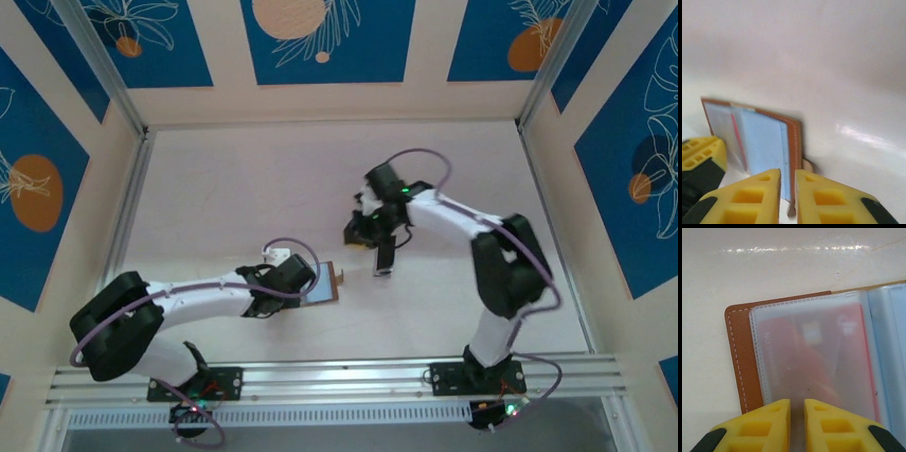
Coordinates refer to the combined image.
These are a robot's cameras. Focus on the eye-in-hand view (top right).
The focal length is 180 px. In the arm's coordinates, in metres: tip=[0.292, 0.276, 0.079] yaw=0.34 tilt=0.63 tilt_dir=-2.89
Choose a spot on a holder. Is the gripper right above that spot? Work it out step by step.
Holder: at (796, 135)
Going straight down, the gripper lands at: (839, 126)
Offset right in the picture ~ -0.035 m
Offset up in the picture ~ -0.017 m
Picture right, in the arm's axes = (cos(yaw), sin(yaw)) = (cos(0.34), sin(0.34)) = (0.943, 0.333)
Picture up, in the arm's axes = (-sin(yaw), cos(yaw)) = (-0.333, 0.943)
Move = offset right * picture right + offset up * picture up = -0.035 * (0.943, 0.333) + (-0.017) * (-0.333, 0.943) = (-0.027, -0.028) m
New position = tip + move = (0.292, 0.276) + (-0.027, -0.028) = (0.265, 0.248) m
Distance to move = sqrt((-0.027)**2 + (-0.028)**2) = 0.039 m
Lined up (within 0.02 m)? 0.039 >= 0.02, so no
